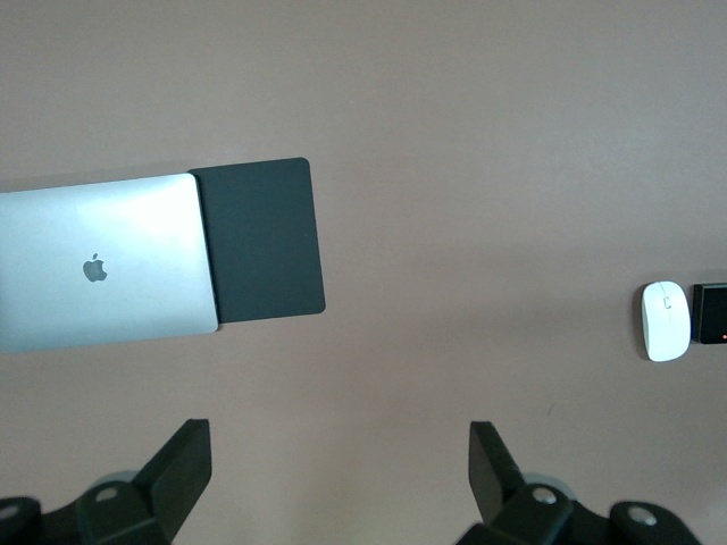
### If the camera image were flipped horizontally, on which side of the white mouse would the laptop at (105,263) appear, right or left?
right

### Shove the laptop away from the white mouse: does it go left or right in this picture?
left

